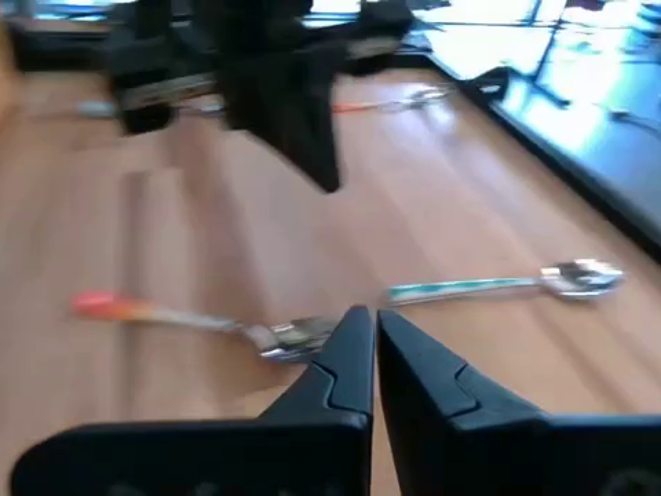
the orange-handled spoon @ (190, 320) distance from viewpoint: 27.6 cm
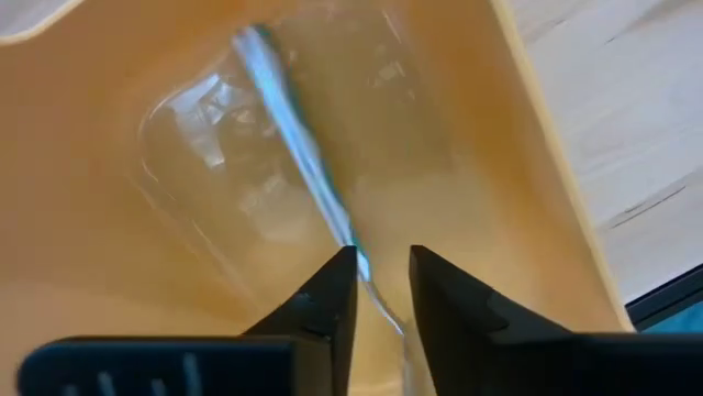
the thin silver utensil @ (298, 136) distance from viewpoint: 12.9 cm
